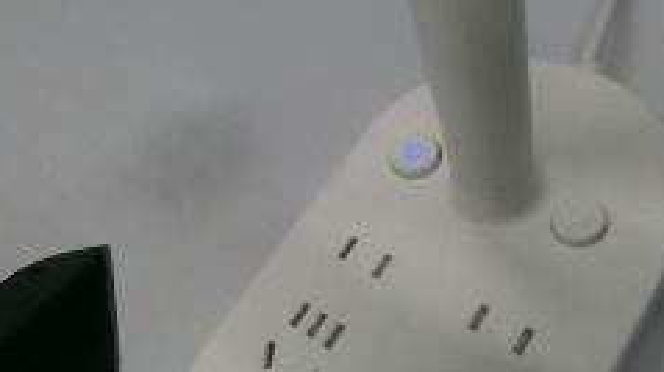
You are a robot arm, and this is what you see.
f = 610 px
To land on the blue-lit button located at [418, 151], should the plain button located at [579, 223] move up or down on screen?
up
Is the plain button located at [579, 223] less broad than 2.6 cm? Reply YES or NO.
YES
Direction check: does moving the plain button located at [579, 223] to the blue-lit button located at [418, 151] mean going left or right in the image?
left
